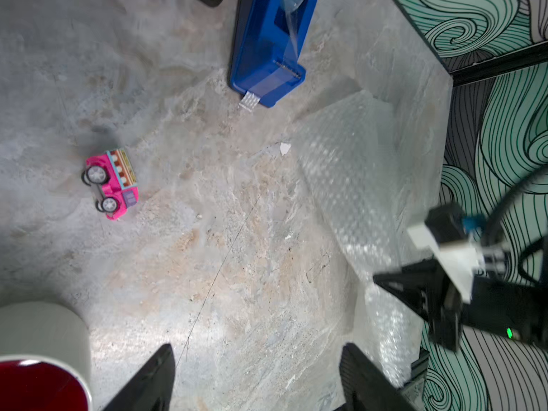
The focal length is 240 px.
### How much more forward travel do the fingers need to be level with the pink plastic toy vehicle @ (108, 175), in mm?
about 113 mm

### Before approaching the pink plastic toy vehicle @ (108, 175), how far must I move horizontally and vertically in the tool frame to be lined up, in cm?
left: 11.4 cm, then up: 2.9 cm

